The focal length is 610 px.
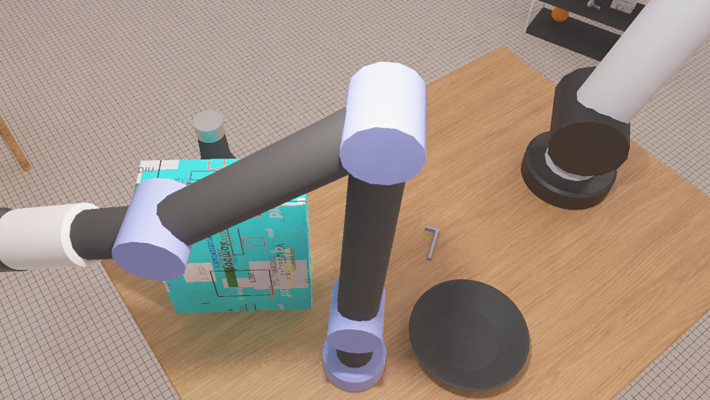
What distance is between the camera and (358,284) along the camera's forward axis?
52.9 cm

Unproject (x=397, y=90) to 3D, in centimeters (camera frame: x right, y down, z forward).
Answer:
(2.6, -6.8, 38.2)

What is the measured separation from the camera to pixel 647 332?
2.449ft

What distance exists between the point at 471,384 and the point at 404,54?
1.94 m

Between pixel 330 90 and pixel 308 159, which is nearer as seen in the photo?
pixel 308 159

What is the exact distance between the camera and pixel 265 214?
0.59 meters

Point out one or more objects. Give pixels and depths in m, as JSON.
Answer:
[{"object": "hex key", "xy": [433, 241], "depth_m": 0.812}, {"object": "plate", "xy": [469, 335], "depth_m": 0.734}]

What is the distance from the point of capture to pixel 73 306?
174.2 centimetres

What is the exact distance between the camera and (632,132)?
87.45 inches

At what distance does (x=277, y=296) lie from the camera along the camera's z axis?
72.5 cm

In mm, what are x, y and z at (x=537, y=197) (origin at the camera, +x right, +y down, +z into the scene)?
(260, -4, 871)

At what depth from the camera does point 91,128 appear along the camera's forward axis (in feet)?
7.10

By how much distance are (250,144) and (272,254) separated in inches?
60.30

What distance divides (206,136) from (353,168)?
0.28 m

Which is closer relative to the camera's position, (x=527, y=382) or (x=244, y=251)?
(x=244, y=251)

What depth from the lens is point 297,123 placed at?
2.21 metres

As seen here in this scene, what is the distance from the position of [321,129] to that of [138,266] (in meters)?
0.18

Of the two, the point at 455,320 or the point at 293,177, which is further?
the point at 455,320
